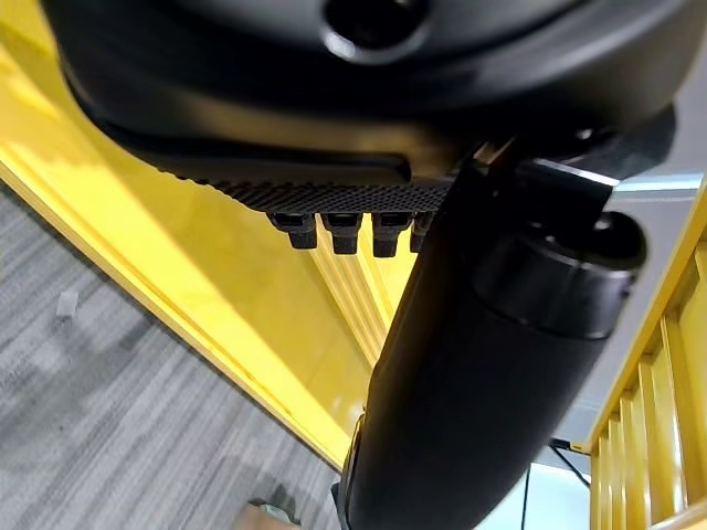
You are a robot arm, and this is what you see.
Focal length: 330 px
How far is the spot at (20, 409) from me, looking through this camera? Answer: About 22.0in.
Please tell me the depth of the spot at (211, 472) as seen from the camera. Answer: About 33.0in.
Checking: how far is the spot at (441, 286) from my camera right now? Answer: About 2.7in.
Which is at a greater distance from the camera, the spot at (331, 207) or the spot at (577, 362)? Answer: The spot at (331, 207).
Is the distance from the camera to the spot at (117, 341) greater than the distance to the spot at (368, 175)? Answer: Yep.
